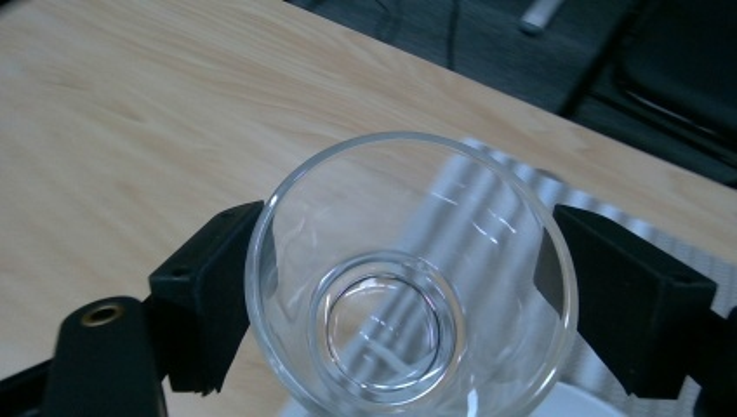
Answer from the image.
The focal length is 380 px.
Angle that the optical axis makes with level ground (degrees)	62 deg
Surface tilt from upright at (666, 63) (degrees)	89 deg
